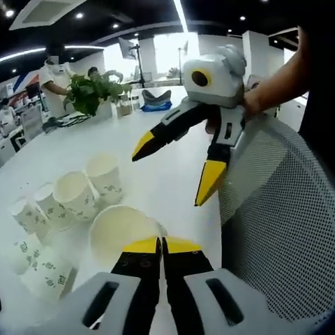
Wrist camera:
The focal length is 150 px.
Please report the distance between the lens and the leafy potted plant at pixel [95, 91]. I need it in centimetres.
60.8

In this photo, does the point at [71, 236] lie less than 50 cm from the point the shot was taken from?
Yes

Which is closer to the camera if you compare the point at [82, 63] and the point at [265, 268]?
point at [265, 268]

